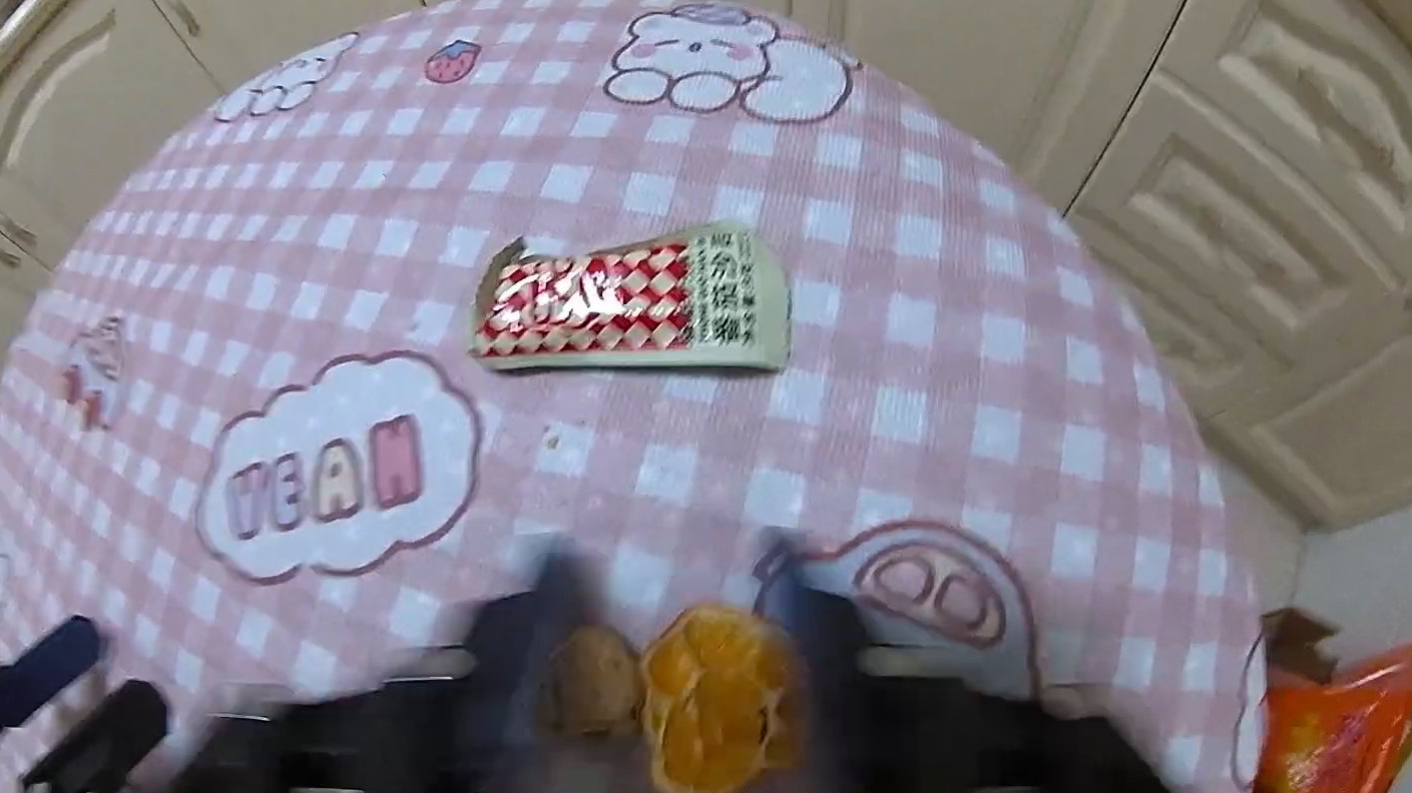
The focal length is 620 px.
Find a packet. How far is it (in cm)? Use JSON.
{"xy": [692, 296], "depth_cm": 13.8}
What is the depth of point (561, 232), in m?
0.16
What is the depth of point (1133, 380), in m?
0.13
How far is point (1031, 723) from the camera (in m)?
0.06
